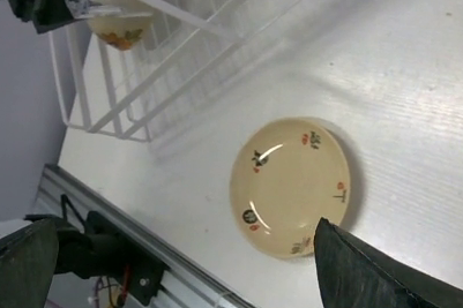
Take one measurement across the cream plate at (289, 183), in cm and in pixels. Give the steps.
Real size ≈ 14.8 cm
Opposite edges: (244, 233), (334, 139)
Apparent size = √((334 − 244)² + (233 − 139)²) = 130 px
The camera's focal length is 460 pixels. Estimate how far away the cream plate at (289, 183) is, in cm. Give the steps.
Distance from the camera = focal length × real size ÷ apparent size = 460 × 14.8 ÷ 130 = 52.4 cm
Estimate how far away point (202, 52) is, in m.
0.619
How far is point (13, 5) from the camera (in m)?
0.488
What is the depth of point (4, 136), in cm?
82.0
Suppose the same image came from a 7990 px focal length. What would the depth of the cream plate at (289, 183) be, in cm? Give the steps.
Distance from the camera = focal length × real size ÷ apparent size = 7990 × 14.8 ÷ 130 = 909.6 cm
